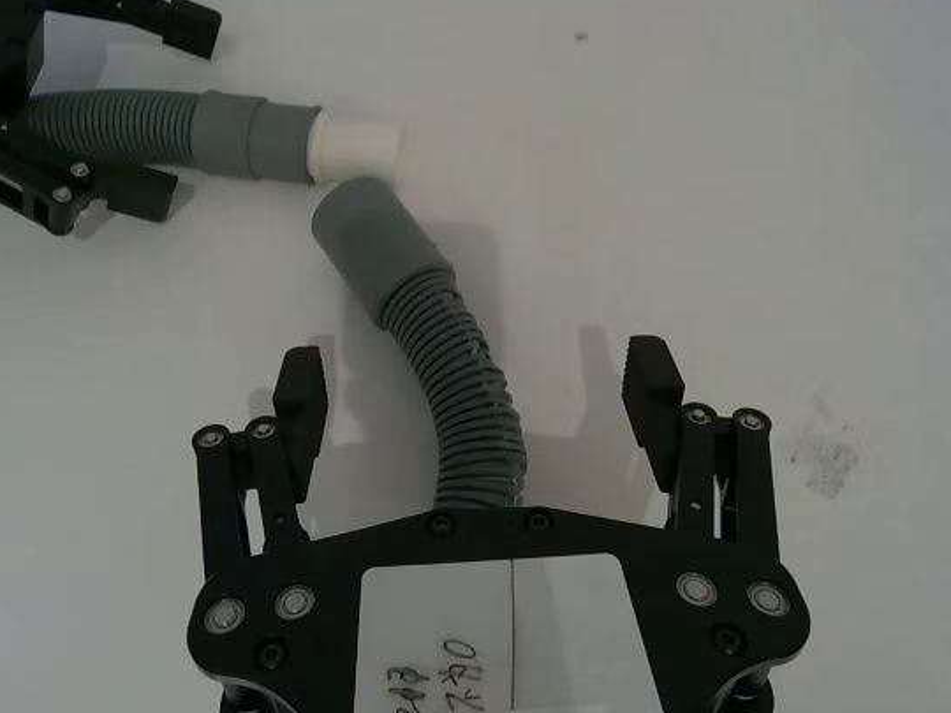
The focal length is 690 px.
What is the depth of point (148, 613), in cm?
16.3
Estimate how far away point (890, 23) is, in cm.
24.9
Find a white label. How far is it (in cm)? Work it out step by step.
Pixel: (472, 620)
Opposite edges: (360, 633), (638, 633)
Size in the image = 638 - 360 = 278 px
Physical size ≈ 4.0 cm
Distance = focal length · physical size / size in the image = 690 · 4.0 / 278 = 9.9 cm
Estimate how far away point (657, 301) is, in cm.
19.9
